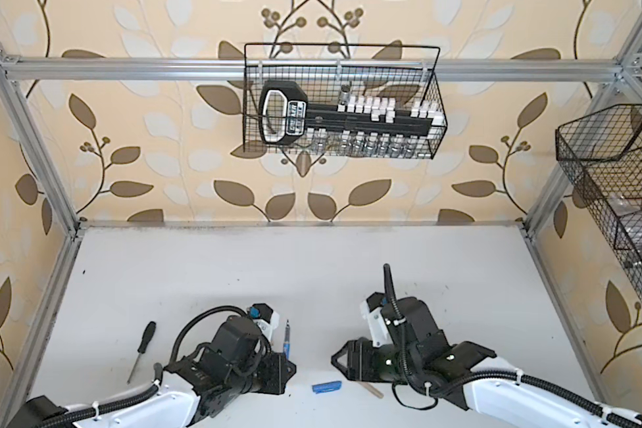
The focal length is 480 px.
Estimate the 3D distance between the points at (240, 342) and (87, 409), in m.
0.248
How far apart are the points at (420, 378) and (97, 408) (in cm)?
40.9
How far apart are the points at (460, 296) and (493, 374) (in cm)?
52.7
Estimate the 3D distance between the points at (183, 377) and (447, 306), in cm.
67.2
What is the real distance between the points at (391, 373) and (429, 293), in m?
0.401
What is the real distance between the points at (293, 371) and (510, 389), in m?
0.386
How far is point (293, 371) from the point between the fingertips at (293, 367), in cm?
1.5
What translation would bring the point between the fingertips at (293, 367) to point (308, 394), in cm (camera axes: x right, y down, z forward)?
3.2, 6.5, 6.4
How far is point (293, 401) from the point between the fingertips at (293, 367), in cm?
9.7
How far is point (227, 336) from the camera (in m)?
0.681
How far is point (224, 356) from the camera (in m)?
0.683
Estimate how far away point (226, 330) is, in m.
0.680
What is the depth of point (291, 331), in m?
0.874
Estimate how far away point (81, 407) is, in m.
0.488
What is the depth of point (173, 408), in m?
0.580
